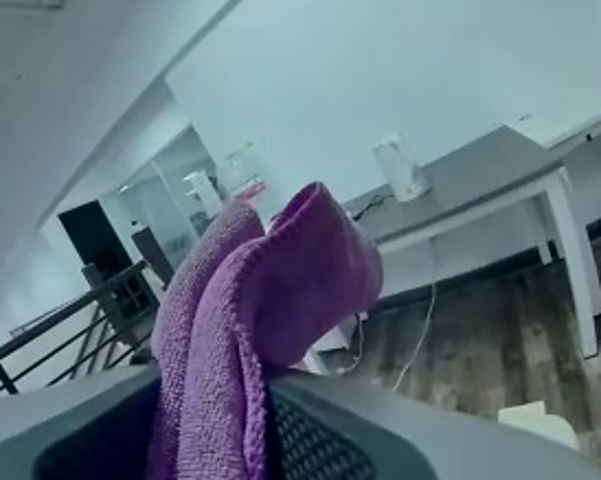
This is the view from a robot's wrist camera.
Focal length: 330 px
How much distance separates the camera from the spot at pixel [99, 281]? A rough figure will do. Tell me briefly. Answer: Roughly 3.5 m.
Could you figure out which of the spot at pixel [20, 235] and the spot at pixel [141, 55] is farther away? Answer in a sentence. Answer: That's the spot at pixel [20, 235].
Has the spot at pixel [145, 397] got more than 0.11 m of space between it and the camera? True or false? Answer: false
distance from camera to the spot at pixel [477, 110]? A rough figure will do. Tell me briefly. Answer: Depth: 1.6 m.
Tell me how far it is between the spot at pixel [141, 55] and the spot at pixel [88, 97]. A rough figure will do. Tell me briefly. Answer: approx 0.8 m
